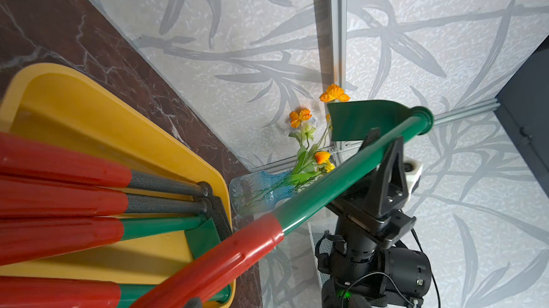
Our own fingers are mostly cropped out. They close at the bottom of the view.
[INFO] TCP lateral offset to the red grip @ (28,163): Left 163 mm.
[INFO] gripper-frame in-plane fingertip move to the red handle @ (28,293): Left 149 mm; down 26 mm.
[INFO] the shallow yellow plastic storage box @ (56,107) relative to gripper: Left 238 mm; up 51 mm; forward 182 mm.
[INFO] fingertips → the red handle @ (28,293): 154 mm.
